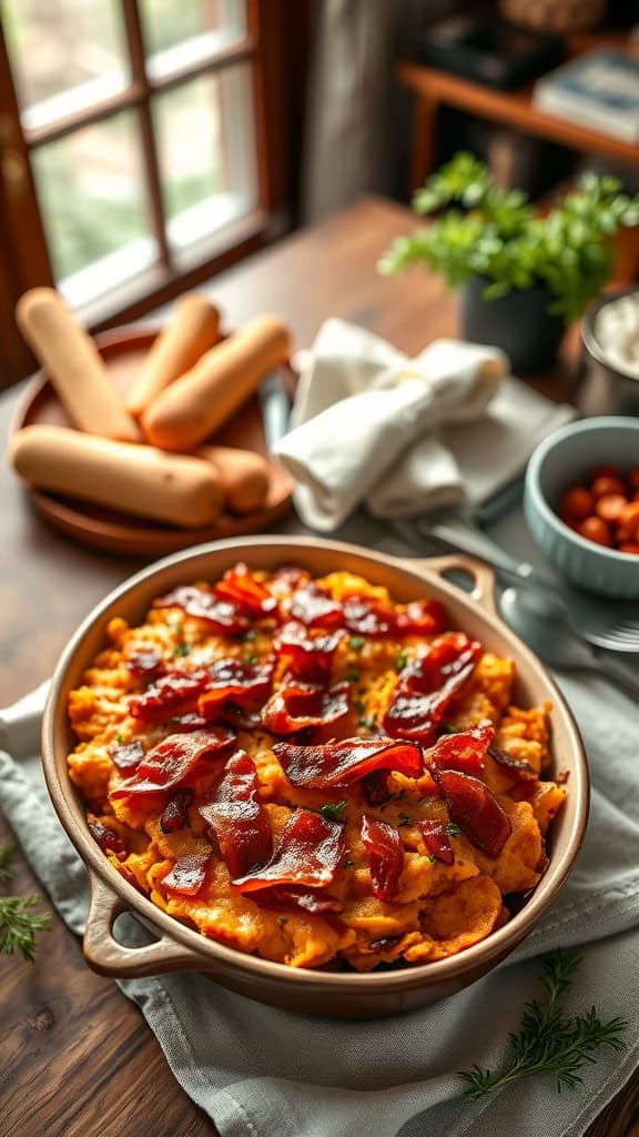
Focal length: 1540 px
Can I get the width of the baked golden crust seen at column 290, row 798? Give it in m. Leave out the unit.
0.25
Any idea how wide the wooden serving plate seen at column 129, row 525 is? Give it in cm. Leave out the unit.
18
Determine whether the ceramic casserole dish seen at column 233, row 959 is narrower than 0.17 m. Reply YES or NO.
NO
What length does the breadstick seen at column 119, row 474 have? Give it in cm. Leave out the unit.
14
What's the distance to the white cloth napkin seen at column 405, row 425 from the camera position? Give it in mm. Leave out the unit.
964
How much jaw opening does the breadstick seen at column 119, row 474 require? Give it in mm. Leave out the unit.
39
